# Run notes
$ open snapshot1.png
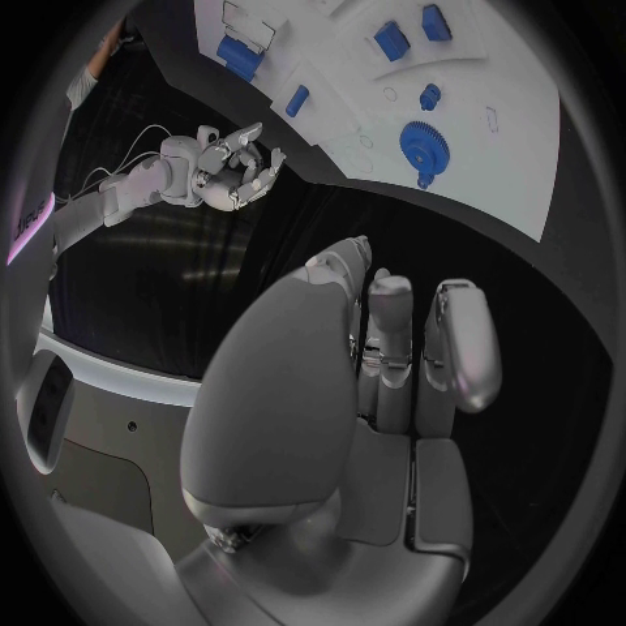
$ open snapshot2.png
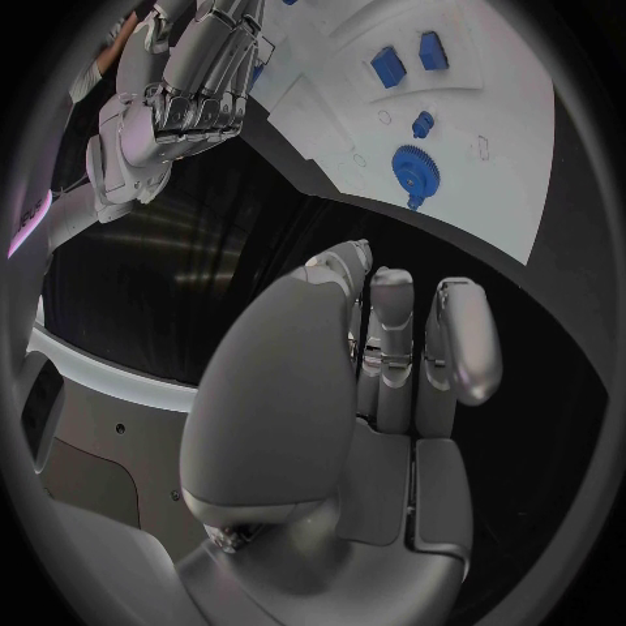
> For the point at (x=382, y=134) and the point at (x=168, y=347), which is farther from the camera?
The point at (x=168, y=347)
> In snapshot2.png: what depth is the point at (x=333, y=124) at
17.8 cm
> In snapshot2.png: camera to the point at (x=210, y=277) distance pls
89.1 cm
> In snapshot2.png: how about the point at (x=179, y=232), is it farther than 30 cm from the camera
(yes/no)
Yes
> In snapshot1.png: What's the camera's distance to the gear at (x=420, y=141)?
13.3 cm
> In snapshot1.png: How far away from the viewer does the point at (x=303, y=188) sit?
89.6 cm
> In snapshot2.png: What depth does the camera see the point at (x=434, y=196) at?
17.6 cm
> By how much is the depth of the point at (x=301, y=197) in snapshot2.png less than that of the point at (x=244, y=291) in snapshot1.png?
14.3 cm
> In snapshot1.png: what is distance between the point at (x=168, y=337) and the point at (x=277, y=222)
88.5 cm
